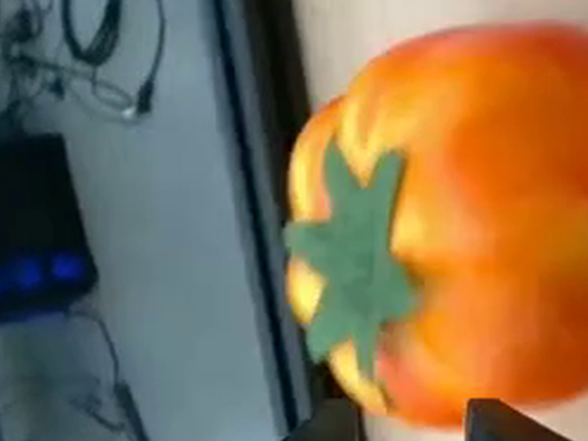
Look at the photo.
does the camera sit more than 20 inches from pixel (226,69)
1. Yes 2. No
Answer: 2
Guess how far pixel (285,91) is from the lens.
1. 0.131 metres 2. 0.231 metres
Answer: 2
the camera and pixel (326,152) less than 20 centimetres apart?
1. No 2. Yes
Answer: 2
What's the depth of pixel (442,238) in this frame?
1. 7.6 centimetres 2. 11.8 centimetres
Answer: 2
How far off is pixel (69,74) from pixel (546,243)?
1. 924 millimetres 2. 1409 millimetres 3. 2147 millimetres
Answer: 3
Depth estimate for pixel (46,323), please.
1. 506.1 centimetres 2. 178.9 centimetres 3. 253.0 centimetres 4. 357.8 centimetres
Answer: 3
